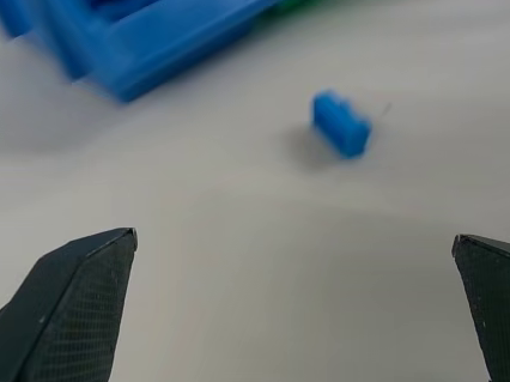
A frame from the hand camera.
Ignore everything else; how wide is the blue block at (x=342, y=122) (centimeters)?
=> 1.9 centimeters
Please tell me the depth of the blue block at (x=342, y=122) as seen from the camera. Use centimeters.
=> 19.5 centimeters
